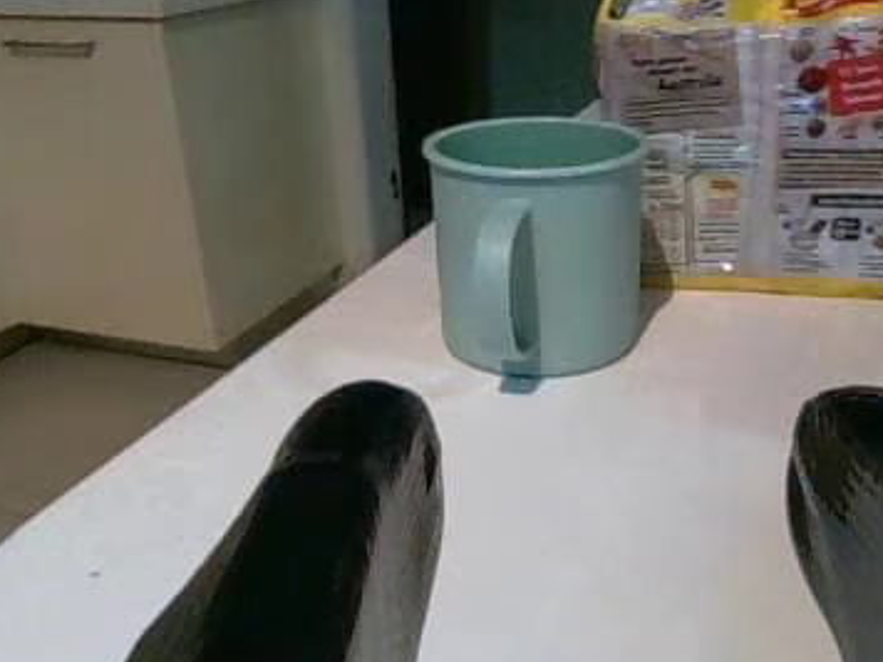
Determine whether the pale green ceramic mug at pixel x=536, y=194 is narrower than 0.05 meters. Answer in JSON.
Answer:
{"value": false}
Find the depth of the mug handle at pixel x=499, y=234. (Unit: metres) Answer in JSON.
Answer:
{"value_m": 0.336}
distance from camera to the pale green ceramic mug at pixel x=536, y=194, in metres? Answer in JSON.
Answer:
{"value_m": 0.336}
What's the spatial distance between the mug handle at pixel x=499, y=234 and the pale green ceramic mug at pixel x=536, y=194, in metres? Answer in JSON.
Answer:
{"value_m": 0.018}
